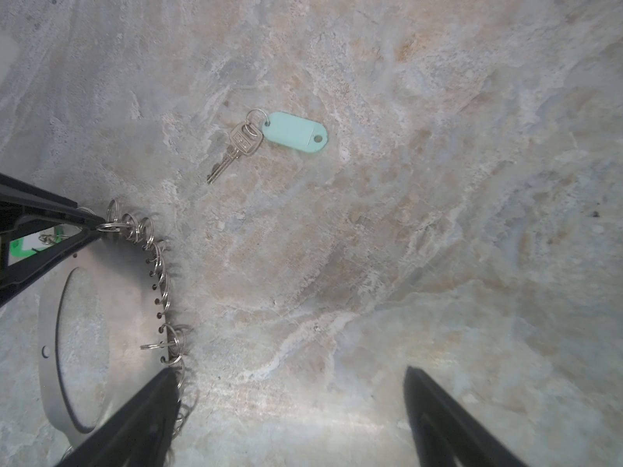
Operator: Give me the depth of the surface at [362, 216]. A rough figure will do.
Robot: 7 inches
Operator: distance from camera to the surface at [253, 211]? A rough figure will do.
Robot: 8 inches
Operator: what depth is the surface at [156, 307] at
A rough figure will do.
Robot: 8 inches
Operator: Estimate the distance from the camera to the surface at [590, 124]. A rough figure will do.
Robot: 7 inches
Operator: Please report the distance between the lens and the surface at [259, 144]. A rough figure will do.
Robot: 8 inches
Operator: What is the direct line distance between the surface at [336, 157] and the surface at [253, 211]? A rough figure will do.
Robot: 3 inches
